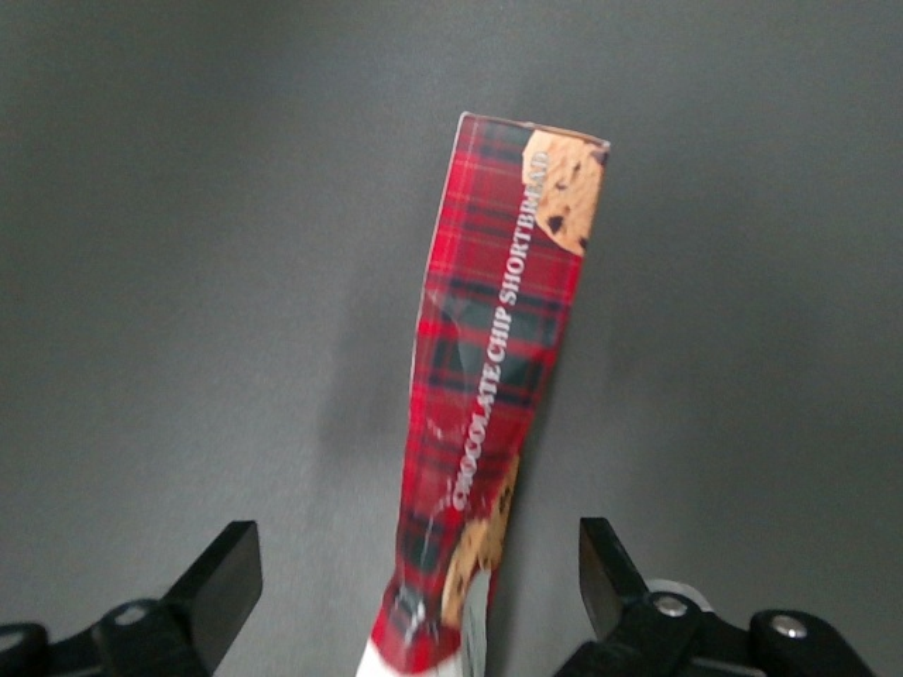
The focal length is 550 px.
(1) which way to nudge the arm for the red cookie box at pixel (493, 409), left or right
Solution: Hmm, right.
